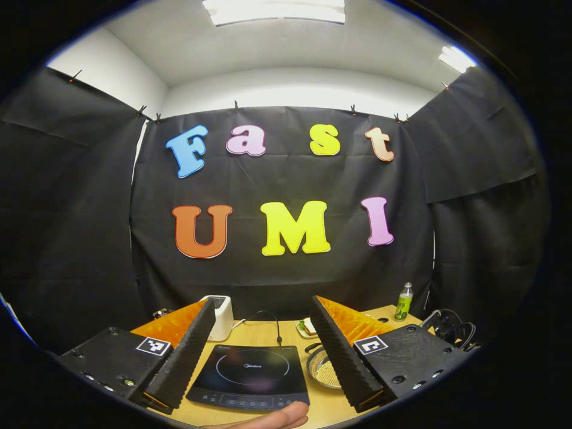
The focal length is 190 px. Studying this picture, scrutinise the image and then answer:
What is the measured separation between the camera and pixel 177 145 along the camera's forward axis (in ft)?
2.964

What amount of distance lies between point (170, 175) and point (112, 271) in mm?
645

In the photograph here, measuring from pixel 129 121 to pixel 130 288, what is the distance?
109.6 cm

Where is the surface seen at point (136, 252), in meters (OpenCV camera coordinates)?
(-0.745, 0.216, 0.723)

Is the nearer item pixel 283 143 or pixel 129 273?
pixel 129 273

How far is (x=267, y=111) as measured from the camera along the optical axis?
40.97 inches

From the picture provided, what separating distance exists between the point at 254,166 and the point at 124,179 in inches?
28.24

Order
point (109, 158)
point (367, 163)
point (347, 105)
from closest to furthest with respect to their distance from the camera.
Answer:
point (109, 158) → point (367, 163) → point (347, 105)

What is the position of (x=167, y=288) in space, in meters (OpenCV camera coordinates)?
(-0.587, 0.423, 0.752)

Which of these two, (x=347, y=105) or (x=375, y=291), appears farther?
(x=347, y=105)

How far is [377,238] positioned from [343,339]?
3.026ft

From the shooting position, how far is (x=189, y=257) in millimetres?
808

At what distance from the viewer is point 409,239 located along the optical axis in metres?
0.871

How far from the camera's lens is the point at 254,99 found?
128.3 cm

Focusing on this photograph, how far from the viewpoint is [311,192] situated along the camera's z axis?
3.129 feet

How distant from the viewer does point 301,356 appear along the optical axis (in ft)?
1.434

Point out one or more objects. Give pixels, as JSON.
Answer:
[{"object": "cooktop", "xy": [250, 376]}, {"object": "pot", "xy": [322, 369]}]

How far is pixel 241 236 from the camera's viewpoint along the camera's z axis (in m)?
0.870
